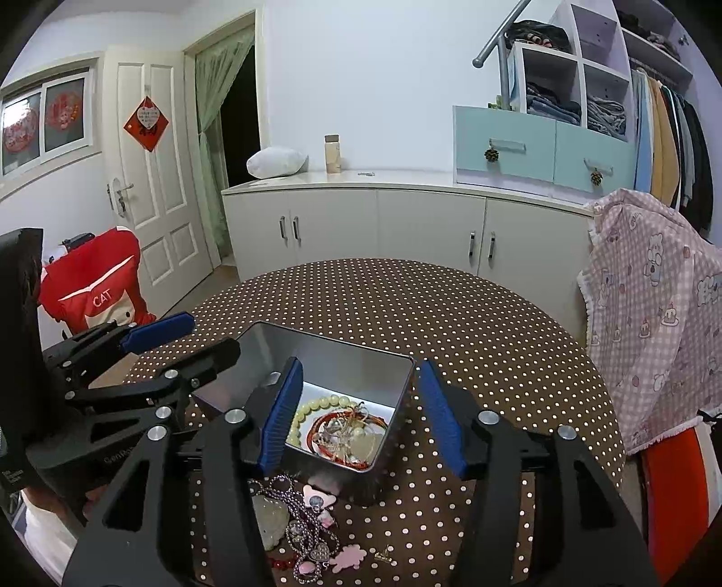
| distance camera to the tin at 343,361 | 21.7 centimetres |
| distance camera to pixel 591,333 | 72.7 centimetres |
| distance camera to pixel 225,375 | 20.2 centimetres |
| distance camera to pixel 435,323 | 32.9 centimetres |
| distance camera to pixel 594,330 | 70.8 centimetres |
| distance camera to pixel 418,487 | 16.2 centimetres |
